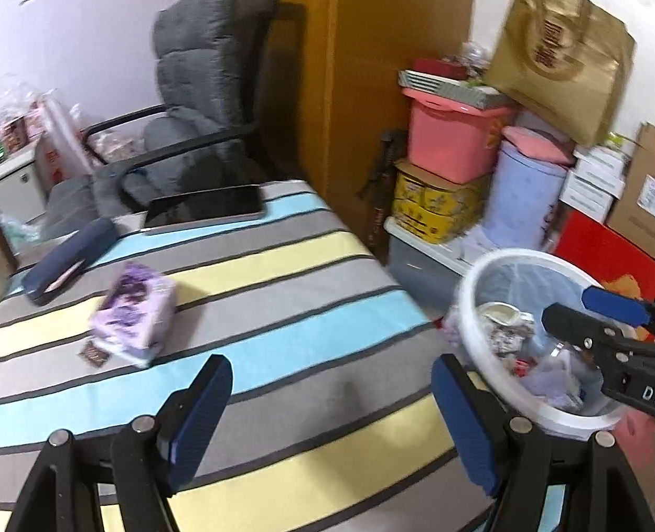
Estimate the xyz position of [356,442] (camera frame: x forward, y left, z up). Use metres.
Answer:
(0.180, -0.018, -0.110)

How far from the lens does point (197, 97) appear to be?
19.80 inches

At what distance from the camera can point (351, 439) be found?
0.182 m

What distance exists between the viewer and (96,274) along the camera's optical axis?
28.4cm

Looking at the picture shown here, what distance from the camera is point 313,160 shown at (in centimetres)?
68.2

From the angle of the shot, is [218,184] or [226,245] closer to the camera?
[226,245]

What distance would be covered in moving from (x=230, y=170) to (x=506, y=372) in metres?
0.528

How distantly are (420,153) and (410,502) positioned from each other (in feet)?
2.445

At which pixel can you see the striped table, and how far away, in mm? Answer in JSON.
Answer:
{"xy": [251, 353], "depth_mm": 230}

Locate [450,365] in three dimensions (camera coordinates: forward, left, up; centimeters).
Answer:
(9.8, -4.1, -3.3)

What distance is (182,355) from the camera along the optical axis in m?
0.223

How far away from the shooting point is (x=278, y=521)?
0.138 meters

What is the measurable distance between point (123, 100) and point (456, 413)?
1.223 metres

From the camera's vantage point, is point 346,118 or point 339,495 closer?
point 339,495

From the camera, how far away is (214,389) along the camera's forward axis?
91 millimetres

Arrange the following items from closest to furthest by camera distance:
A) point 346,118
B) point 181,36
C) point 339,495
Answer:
point 339,495
point 181,36
point 346,118

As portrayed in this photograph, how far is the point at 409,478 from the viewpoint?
0.160m

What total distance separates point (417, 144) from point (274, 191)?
465 mm
